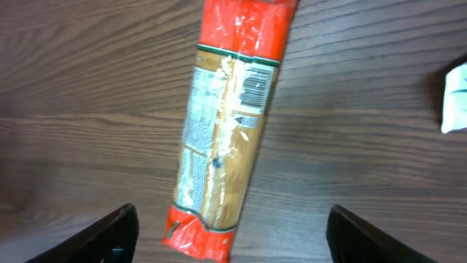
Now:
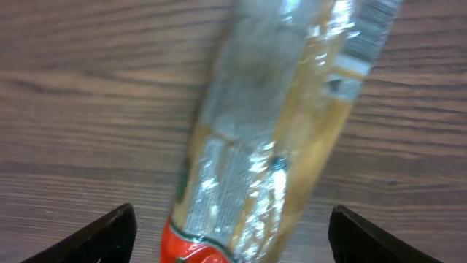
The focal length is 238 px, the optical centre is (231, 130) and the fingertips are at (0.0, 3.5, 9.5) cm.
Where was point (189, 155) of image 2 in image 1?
[178, 159]
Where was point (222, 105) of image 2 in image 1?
[188, 131]
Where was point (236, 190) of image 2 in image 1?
[200, 177]
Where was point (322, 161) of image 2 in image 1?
[245, 162]
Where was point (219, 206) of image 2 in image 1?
[194, 188]
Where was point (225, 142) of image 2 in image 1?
[191, 150]
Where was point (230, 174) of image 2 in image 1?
[196, 168]
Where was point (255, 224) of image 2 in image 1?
[211, 199]
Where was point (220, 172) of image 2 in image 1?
[191, 167]
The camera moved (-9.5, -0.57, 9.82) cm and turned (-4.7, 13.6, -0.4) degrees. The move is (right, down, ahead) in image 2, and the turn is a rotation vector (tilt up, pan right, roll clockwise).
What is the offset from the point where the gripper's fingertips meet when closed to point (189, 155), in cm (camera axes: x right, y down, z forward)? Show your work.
In image 1: (178, 159)
Lens distortion: small
Corrected for the turn = (178, 159) rotated by (4.7, -13.6, 0.4) degrees = (115, 140)
Disparity in x = 115 - 189 = -74 px
Pixels from centre = 115 - 231 = -116 px
Depth = (focal length × move right - pixels from centre × move ahead) / disparity = (238 × (-9.5) - (-116) × 9.82) / (-74) = (-2261 - (-1139.12)) / (-74) = -1121.88 / (-74) = 15.2 cm
Right of the camera = (x - centre x) × depth / focal length = (189 - 231) × 15.2 / 238 = -2.7 cm
Down from the camera = (y - centre y) × depth / focal length = (155 - 130) × 15.2 / 238 = 1.6 cm
From the fingertips = (right, down, depth) - fingertips = (-2.7, 1.6, 15.2) - (0.0, 3.5, 9.5) = (-2.7, -1.9, 5.7) cm
Would the fingertips close on that exact spot? no
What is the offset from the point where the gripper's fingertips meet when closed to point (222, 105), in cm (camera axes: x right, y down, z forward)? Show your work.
In image 1: (188, 131)
Lens distortion: small
Corrected for the turn = (188, 131) rotated by (4.7, -13.6, 0.4) degrees = (126, 110)
Disparity in x = 126 - 222 = -96 px
Pixels from centre = 126 - 231 = -105 px
Depth = (focal length × move right - pixels from centre × move ahead) / disparity = (238 × (-9.5) - (-105) × 9.82) / (-96) = (-2261 - (-1031.1)) / (-96) = -1229.9 / (-96) = 12.8 cm
Right of the camera = (x - centre x) × depth / focal length = (222 - 231) × 12.8 / 238 = -0.5 cm
Down from the camera = (y - centre y) × depth / focal length = (105 - 130) × 12.8 / 238 = -1.3 cm
From the fingertips = (right, down, depth) - fingertips = (-0.5, -1.3, 12.8) - (0.0, 3.5, 9.5) = (-0.5, -4.8, 3.3) cm
Would the fingertips close on that exact spot? no
